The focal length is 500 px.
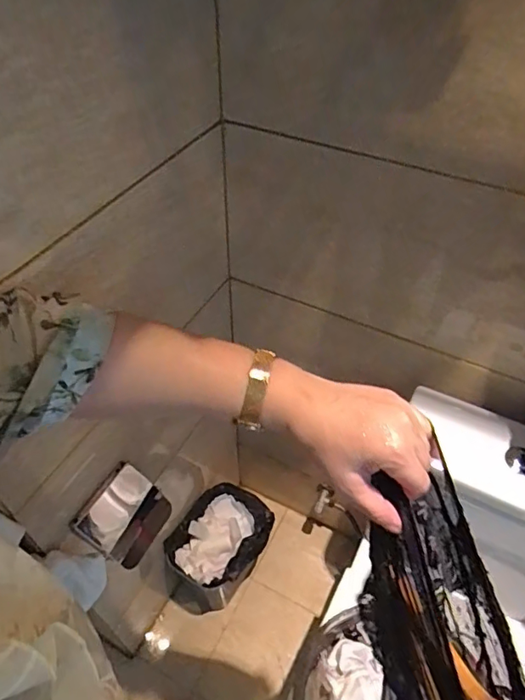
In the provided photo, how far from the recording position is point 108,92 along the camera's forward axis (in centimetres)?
47.9

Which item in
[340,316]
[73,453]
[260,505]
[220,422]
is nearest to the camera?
[73,453]

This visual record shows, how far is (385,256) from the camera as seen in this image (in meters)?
0.806

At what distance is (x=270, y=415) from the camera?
1.216 feet

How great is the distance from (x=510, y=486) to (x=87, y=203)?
2.260 feet

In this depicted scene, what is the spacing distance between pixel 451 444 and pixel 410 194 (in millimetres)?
384

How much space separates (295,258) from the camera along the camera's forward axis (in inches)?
35.06

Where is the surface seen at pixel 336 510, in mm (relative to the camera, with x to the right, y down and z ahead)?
(204, 438, 1377)

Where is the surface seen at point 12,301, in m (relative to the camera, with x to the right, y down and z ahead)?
(-0.172, -0.034, 0.346)

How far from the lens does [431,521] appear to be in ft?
1.342

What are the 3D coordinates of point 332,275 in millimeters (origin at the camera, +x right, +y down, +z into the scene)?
(121, -129, 870)

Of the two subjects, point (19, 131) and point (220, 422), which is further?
point (220, 422)

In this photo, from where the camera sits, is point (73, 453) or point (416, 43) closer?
point (416, 43)

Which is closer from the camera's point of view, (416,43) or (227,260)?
(416,43)

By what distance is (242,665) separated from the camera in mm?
1255

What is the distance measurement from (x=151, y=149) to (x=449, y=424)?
23.69 inches

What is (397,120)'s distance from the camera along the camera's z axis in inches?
25.97

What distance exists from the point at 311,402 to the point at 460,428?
1.719 ft

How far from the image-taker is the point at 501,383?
808mm

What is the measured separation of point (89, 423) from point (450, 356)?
57.3cm

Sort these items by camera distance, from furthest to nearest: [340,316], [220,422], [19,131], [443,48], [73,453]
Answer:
[220,422] → [340,316] → [73,453] → [443,48] → [19,131]

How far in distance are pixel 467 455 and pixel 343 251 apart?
14.86 inches

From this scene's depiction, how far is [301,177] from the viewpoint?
0.786m
